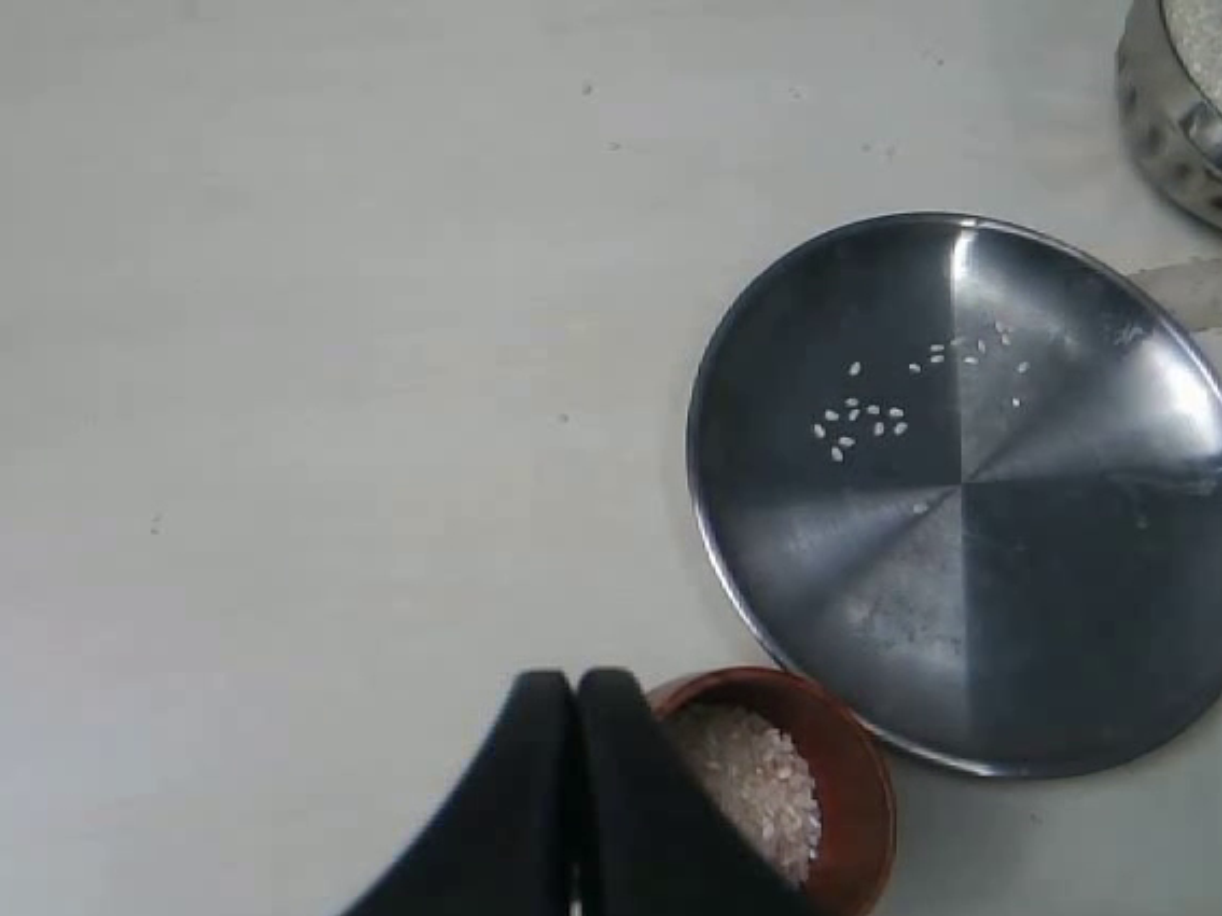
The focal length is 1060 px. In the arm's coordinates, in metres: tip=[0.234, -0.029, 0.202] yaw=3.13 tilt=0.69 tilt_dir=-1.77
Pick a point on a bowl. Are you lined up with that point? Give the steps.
Bowl: pixel (1190, 149)
Where the gripper would land, going straight down: (454, 794)
Offset right in the picture ≈ 0.253 m
Offset up in the picture ≈ 0.224 m
Picture right, in the arm's axes = (cos(yaw), sin(yaw)) = (cos(3.13), sin(3.13)) = (-1.000, 0.012)
Picture up, in the arm's axes = (-sin(yaw), cos(yaw)) = (-0.012, -1.000)
Move = offset right × picture right + offset up × picture up = 0.253 × (-1.000, 0.012) + 0.224 × (-0.012, -1.000) = (-0.256, -0.221) m
Goal = tip + move = (0.234, -0.029) + (-0.256, -0.221) = (-0.022, -0.250) m
Distance to move = √((-0.256)² + (-0.221)²) = 0.338 m
Lined up (within 0.02 m)? 0.338 ≥ 0.02, so no
